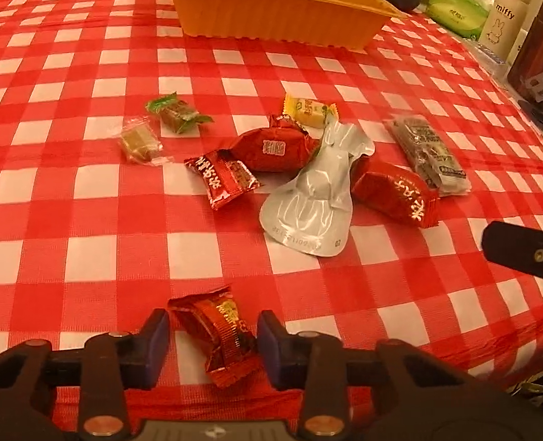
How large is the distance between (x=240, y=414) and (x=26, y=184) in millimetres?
185

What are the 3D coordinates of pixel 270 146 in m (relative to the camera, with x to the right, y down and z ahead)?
(0.000, -0.045, 0.227)

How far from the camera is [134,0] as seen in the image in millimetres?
407

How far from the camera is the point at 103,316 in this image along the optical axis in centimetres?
16.4

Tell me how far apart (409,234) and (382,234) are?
0.023m

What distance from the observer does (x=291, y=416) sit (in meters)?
0.159

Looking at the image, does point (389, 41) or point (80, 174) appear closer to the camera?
point (80, 174)

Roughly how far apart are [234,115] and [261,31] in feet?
0.480

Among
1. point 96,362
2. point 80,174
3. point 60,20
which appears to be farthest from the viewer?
point 60,20

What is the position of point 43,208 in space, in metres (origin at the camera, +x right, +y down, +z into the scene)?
(-0.133, -0.007, 0.192)

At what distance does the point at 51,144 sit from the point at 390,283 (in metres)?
0.240

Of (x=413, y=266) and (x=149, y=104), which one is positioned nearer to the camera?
(x=413, y=266)

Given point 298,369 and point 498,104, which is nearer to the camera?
point 298,369

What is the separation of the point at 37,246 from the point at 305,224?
0.151m

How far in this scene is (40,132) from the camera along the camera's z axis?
23.0 cm

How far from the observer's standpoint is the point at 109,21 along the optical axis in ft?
1.157

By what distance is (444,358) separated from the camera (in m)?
0.193

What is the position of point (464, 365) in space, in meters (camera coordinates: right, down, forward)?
(0.120, 0.085, 0.195)

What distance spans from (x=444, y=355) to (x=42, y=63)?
0.399 m

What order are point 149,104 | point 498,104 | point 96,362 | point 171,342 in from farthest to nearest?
point 498,104 > point 149,104 > point 171,342 > point 96,362

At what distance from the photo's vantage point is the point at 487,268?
0.805ft

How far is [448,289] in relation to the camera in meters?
0.225

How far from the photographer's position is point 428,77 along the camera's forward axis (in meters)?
0.433
